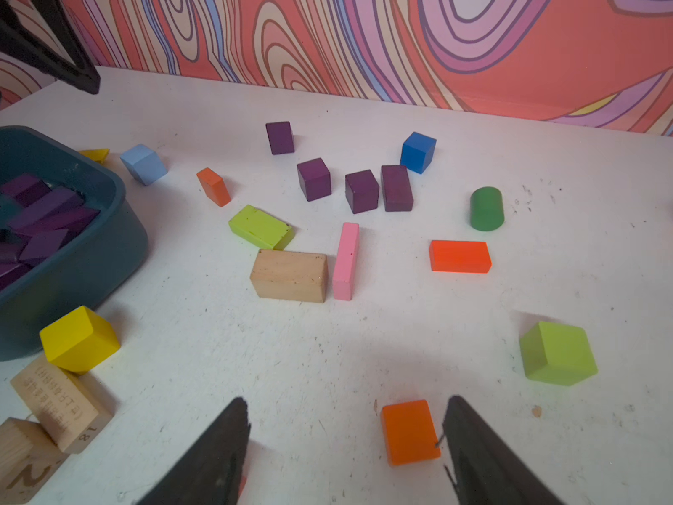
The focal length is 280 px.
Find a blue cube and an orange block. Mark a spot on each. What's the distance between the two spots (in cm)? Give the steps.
Blue cube: pixel (418, 152), depth ≈ 33.3 cm
Orange block: pixel (409, 430), depth ≈ 17.5 cm
Offset in the image plane ≈ 21.7 cm
Depth offset = 33.3 - 17.5 = 15.8 cm
Total distance = √(offset in the image plane² + depth offset²) = √(21.7² + 15.8²) = 26.8 cm
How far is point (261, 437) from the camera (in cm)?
19.2
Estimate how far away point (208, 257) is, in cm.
28.3
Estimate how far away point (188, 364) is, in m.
0.222
